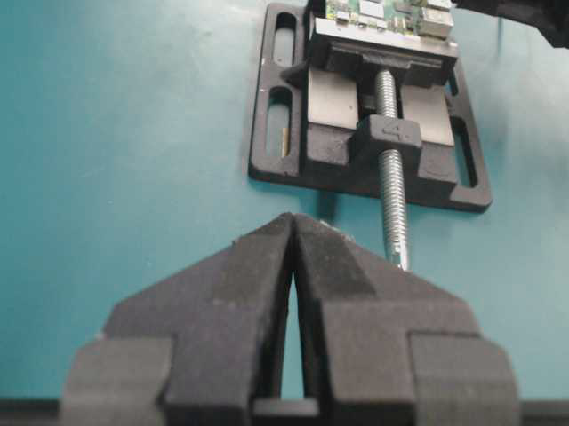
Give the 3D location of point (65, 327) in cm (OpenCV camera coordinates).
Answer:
(-10.5, 6.0, 28.5)

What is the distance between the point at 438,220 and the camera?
1.233 ft

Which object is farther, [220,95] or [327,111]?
[220,95]

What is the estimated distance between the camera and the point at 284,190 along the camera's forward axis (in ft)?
1.203

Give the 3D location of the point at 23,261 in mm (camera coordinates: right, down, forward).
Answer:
(-134, 28, 302)

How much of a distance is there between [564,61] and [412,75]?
0.220 metres

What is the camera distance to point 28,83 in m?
0.382

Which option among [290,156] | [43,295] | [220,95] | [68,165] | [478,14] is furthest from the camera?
[478,14]

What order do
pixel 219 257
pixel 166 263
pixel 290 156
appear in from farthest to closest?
pixel 290 156 > pixel 166 263 > pixel 219 257

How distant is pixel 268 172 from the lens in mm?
361

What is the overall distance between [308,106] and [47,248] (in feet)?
0.610

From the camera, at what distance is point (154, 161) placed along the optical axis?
0.361 meters

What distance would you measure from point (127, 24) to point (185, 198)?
0.177 m

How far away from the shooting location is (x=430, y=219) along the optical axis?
0.375 meters

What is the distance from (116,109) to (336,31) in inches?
6.26

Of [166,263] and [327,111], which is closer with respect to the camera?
[166,263]

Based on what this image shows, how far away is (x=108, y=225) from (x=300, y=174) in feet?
0.402

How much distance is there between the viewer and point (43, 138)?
0.356 meters

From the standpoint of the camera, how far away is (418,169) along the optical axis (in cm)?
35.3

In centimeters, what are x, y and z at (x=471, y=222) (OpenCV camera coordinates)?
(13.3, 0.9, 38.0)

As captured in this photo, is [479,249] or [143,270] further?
[479,249]

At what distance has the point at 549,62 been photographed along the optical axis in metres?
0.523

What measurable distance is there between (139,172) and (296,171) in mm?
100
